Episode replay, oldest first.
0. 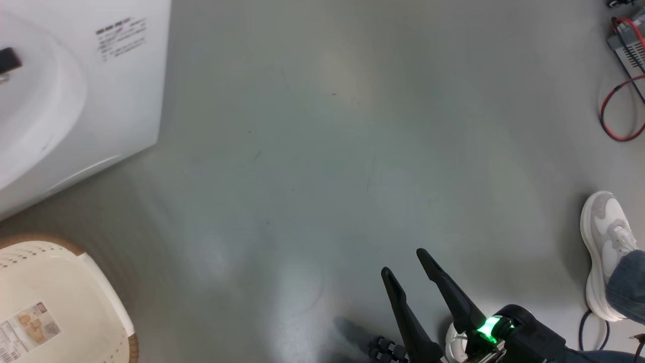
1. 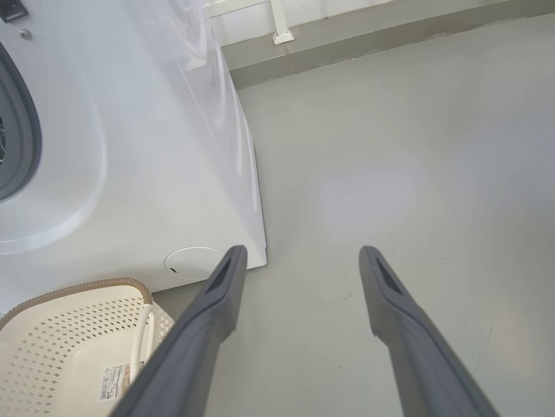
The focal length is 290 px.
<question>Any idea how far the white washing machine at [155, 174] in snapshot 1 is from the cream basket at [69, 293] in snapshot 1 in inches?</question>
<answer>approximately 10.3 inches</answer>
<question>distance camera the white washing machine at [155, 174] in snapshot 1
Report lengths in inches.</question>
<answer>approximately 12.7 inches</answer>
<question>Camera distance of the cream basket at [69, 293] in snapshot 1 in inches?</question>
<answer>approximately 16.8 inches</answer>
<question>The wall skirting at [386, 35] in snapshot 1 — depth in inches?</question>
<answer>approximately 36.0 inches</answer>
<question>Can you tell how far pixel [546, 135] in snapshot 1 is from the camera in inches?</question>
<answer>approximately 21.3 inches</answer>
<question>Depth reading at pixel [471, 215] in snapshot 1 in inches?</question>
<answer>approximately 18.7 inches</answer>
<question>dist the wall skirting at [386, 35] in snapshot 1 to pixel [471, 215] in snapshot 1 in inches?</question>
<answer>approximately 29.1 inches</answer>
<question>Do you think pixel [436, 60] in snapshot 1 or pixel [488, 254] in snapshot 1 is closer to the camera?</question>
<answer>pixel [488, 254] in snapshot 1</answer>
